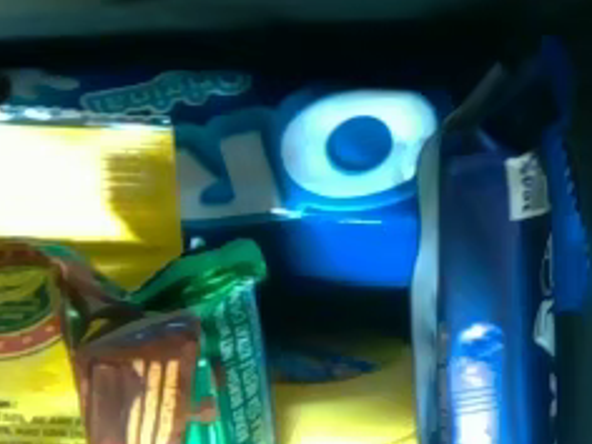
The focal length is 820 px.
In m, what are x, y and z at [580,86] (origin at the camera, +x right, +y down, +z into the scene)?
(0.053, -0.025, 0.149)

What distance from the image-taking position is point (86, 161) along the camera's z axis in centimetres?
14.5

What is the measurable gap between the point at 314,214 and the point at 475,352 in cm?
3.8

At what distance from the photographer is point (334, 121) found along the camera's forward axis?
149 mm

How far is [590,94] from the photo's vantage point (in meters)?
0.142

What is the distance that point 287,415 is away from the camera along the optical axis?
0.470 feet

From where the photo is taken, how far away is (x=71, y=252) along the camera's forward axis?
0.482 feet

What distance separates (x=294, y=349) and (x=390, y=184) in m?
0.037

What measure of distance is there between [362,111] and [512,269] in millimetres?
41

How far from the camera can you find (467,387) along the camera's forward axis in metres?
0.132

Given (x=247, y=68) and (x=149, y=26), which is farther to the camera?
(x=247, y=68)

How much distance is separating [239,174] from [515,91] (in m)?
0.053

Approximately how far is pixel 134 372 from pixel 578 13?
0.315 feet

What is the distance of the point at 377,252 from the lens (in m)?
0.152

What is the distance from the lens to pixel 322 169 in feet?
0.488

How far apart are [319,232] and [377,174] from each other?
15 millimetres

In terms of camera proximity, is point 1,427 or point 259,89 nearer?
point 1,427

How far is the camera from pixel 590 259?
144mm

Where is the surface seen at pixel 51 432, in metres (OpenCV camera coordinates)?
(-0.039, 0.034, 0.131)

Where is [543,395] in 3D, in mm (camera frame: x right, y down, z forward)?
(42, 29, 136)
